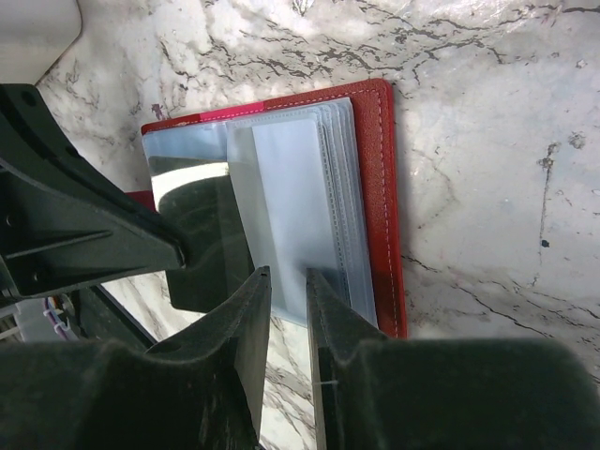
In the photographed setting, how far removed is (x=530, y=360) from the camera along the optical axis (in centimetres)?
3.2

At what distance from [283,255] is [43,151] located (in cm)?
13.1

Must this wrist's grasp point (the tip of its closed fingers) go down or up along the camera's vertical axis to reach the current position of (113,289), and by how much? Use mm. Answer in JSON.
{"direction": "down", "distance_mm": 40}

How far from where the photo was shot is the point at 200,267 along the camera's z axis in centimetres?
19.8

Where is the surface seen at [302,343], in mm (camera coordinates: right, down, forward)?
(0, 62, 196)

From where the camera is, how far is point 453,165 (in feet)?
0.385

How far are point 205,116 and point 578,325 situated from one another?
17.0cm

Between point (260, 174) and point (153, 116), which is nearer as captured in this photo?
point (260, 174)

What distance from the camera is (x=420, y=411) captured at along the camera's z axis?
0.098 feet

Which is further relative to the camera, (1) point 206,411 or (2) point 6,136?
(2) point 6,136

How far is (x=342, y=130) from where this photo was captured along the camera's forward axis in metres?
0.126

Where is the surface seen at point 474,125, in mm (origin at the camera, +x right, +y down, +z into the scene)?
(52, -31, 110)

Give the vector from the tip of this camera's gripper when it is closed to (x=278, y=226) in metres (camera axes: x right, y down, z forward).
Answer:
(-0.004, -0.020, 0.009)

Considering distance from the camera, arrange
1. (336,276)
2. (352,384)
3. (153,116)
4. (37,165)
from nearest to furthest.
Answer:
(352,384) < (336,276) < (37,165) < (153,116)

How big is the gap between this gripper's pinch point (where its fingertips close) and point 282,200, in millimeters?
31

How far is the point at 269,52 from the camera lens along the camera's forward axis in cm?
14.8

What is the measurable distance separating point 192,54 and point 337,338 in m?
0.158

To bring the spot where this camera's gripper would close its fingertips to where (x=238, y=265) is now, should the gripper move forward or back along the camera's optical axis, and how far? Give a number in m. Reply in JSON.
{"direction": "forward", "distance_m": 0.041}

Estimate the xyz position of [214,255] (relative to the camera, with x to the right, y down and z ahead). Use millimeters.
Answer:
(-47, 15, 193)

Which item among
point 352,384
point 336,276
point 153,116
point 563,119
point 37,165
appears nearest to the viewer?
point 352,384

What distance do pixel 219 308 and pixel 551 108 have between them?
0.340ft

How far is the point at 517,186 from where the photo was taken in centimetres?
10.8

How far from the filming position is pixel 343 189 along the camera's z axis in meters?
0.131

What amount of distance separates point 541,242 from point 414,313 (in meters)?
0.054

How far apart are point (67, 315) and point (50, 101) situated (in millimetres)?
306

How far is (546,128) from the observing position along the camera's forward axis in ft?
0.324

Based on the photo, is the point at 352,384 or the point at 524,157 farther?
the point at 524,157
